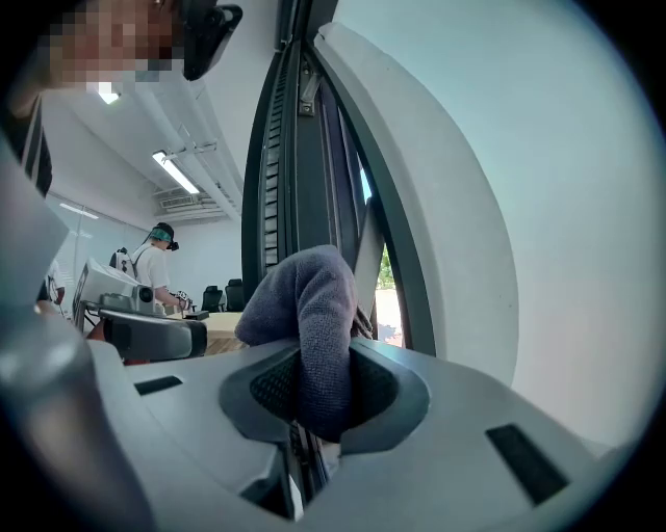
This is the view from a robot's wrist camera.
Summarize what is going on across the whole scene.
A gripper is holding a piece of dark, soft fabric close to a dark-framed window or door in a white-walled room. On the left, a person with a blurred face is partly visible close by, and another person in a white top and headgear stands at a table further back. Long ceiling lights and exposed pipes run overhead.

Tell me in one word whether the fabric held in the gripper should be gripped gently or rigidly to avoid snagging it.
Gently

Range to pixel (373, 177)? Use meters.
0.158

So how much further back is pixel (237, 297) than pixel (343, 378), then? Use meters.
2.922

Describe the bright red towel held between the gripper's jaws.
The towel between the jaws is a dark greyish purple, not bright red.

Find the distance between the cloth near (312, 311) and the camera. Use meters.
0.092

